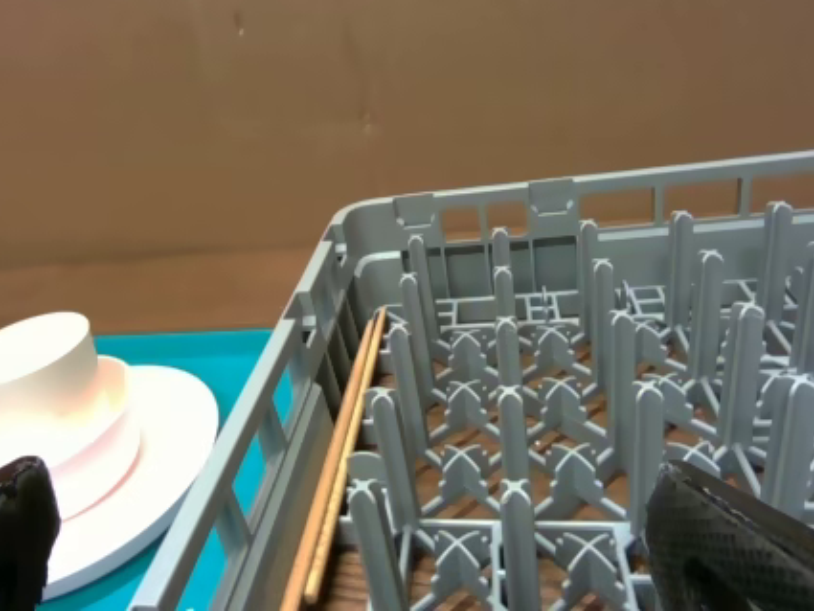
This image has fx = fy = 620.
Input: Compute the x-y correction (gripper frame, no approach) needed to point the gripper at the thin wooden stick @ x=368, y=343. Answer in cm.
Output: right: 1.1, then down: 15.8
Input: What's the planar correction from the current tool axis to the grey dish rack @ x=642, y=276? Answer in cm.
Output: right: 20.2, then down: 11.6
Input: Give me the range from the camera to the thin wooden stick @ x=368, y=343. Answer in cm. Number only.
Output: 43.0
